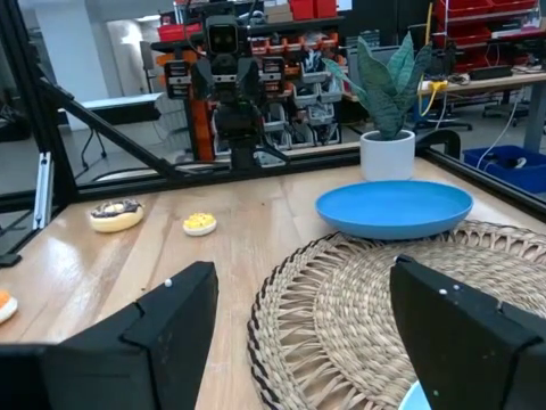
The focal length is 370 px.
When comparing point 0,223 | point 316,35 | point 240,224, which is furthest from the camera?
point 0,223

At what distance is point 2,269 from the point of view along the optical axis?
1.646ft

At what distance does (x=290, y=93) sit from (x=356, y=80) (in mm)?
423

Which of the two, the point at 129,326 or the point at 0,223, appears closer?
the point at 129,326

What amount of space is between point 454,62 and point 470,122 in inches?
57.04

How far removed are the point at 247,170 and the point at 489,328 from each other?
699 millimetres

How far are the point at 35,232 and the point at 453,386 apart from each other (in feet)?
2.271

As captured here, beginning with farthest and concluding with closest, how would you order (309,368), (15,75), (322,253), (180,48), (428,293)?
(180,48), (15,75), (322,253), (309,368), (428,293)

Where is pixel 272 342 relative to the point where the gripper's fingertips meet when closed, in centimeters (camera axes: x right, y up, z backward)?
(-1.0, -9.8, -20.4)

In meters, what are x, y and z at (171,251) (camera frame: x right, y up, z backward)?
(-0.138, -0.063, -0.498)

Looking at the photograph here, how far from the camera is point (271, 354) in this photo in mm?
300

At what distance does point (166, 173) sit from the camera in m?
0.743

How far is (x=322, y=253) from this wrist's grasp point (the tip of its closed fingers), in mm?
340

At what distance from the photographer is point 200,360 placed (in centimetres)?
8.6

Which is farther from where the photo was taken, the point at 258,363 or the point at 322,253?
the point at 322,253

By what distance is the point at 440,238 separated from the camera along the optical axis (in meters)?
0.445

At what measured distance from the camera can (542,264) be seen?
37.6 cm

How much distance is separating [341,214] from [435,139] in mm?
371

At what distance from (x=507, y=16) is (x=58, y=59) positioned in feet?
17.176

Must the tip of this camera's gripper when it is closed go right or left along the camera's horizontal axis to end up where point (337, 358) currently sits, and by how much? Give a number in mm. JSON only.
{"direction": "right", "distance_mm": 41}

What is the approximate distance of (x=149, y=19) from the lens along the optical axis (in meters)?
4.526

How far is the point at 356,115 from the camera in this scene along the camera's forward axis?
296.2cm

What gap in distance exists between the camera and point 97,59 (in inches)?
182.10

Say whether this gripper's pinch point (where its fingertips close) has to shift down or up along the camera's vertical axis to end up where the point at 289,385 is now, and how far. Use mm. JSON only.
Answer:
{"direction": "down", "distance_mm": 114}

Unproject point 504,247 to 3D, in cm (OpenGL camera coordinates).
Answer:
(26.0, -4.8, -41.5)

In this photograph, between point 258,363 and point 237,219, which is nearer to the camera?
point 258,363

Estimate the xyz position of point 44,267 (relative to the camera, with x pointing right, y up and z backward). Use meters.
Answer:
(-0.311, -0.085, -0.495)
